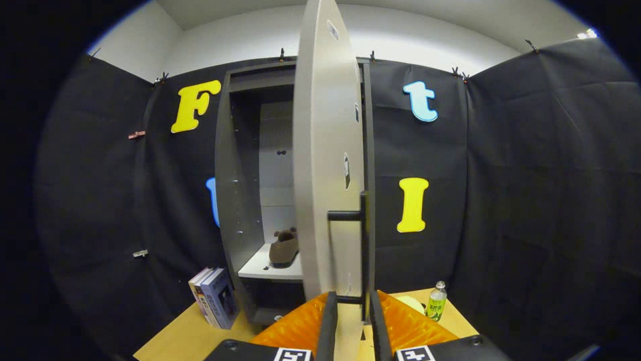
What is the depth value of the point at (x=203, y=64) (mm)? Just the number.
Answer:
1020
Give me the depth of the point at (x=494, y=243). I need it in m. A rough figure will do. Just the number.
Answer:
0.80
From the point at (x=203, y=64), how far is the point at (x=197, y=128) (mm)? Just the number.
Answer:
529
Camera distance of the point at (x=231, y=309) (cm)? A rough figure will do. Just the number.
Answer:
67
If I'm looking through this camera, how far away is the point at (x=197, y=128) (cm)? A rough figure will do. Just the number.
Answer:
96
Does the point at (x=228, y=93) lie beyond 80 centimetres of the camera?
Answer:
no
